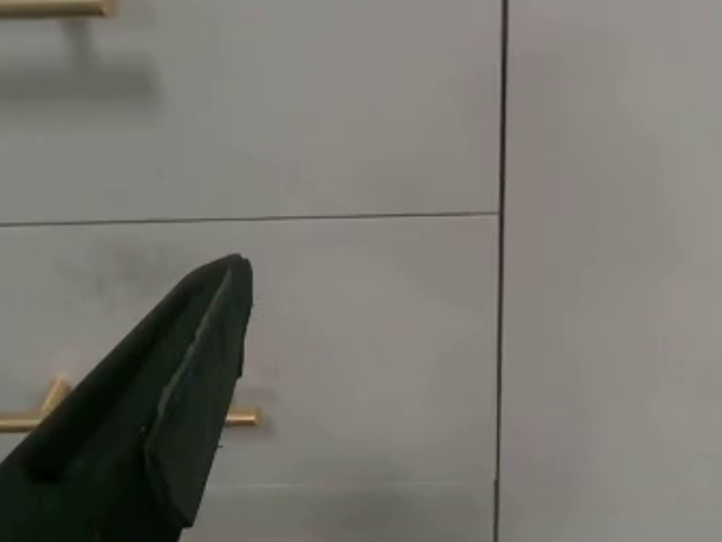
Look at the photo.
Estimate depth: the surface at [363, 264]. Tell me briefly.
From the viewpoint of this photo, the surface at [363, 264] is 33.7 cm away.
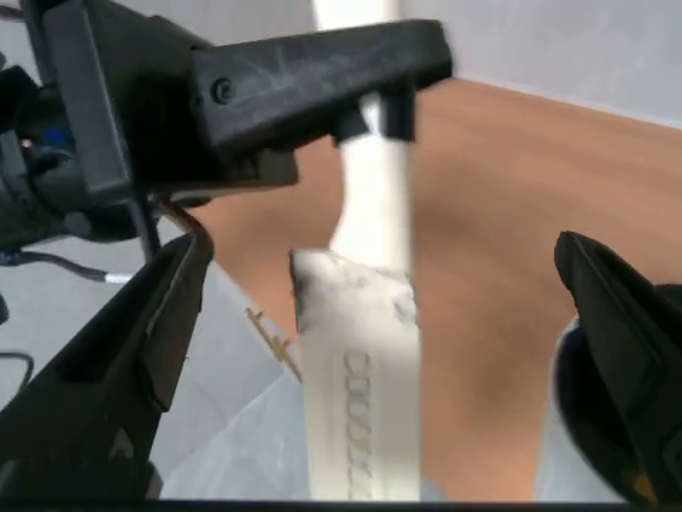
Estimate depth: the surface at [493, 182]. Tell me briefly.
From the viewpoint of this photo, the surface at [493, 182] is 71.9 cm away.
